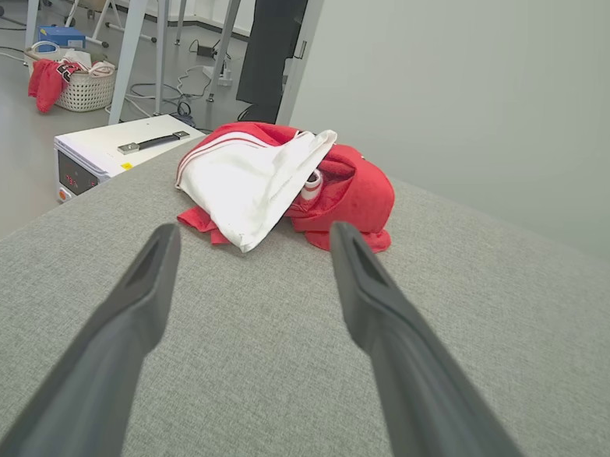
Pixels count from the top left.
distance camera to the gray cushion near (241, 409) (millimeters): 217
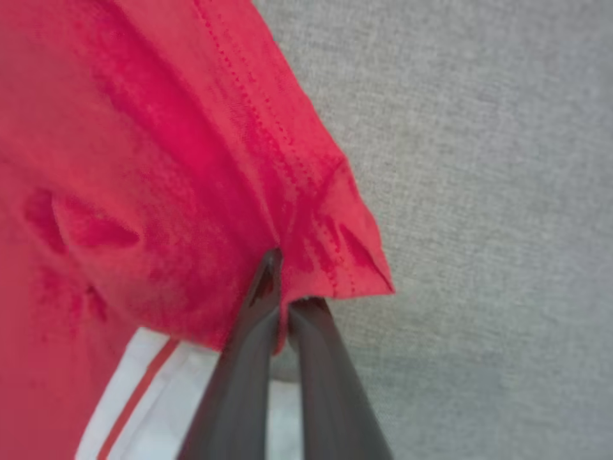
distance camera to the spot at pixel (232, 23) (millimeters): 93
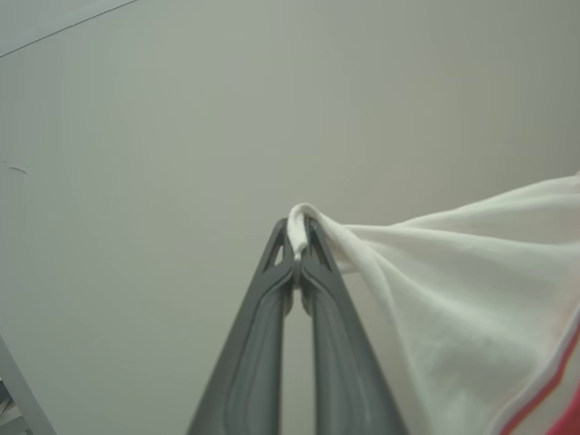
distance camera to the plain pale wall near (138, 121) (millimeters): 366
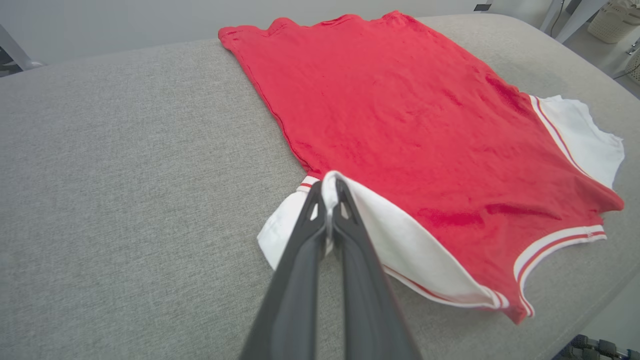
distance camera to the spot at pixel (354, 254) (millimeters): 70
